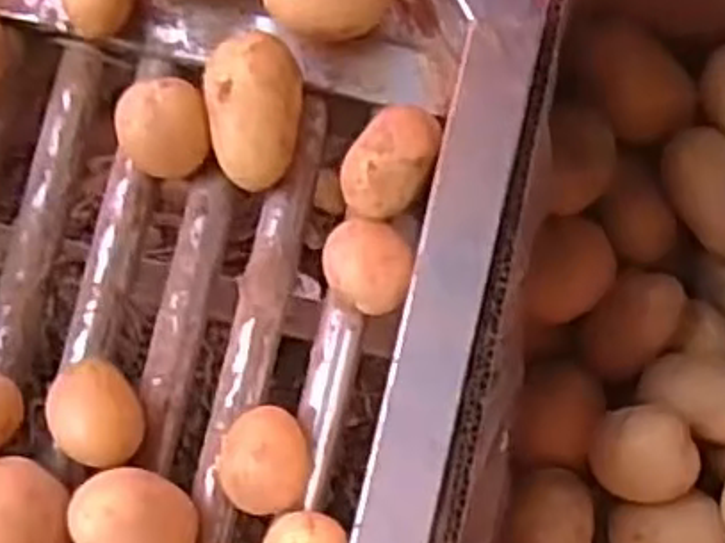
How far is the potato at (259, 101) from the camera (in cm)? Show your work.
Edge pixels: (243, 31), (270, 189)
Real size ≈ 6.0 cm
Apparent size = √((270 − 243)² + (189 − 31)²) = 160 px
Focal length ≈ 1040 px
Depth = focal length × real size ÷ apparent size = 1040 × 6.0 ÷ 160 = 39.0 cm
